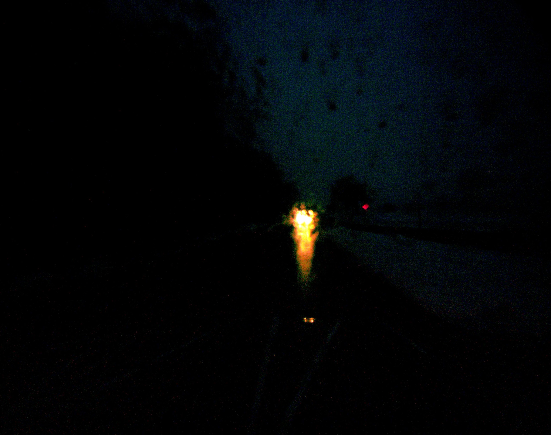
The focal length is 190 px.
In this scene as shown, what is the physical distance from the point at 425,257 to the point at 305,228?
17824mm

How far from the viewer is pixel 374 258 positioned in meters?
6.57

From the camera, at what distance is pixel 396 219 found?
25.5 metres

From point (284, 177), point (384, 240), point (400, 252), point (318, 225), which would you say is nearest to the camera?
point (400, 252)

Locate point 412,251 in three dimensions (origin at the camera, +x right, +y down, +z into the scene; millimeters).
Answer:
(4833, 1135, 6880)

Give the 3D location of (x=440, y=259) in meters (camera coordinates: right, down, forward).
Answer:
(4.86, 1.17, 5.74)

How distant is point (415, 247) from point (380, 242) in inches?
63.9

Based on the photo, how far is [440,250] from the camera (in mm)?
6800

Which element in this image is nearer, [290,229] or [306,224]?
[290,229]

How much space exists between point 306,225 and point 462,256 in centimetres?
2166

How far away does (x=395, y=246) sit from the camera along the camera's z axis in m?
8.11

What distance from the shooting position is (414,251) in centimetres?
686

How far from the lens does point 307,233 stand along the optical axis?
54.8 ft

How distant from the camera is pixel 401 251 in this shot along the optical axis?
280 inches

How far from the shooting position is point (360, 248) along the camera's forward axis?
8.10m

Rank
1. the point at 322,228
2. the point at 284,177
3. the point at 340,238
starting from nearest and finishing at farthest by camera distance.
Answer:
the point at 340,238 → the point at 322,228 → the point at 284,177

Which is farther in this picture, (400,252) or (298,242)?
(298,242)

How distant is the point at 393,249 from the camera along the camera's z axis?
771cm

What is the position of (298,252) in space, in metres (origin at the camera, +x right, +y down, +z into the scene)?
(0.99, 1.53, 8.90)

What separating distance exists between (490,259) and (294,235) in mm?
11404

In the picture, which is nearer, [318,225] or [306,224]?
[318,225]

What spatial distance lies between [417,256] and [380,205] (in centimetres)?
2180

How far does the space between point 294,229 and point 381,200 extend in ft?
41.5
